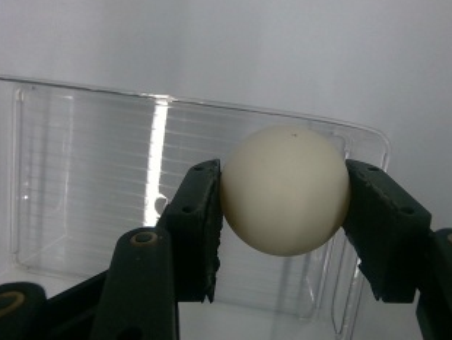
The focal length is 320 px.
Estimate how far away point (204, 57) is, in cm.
22.7
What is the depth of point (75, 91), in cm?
23.9
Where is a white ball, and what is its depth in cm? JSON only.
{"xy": [283, 175], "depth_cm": 7.6}
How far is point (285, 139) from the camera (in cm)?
8.2
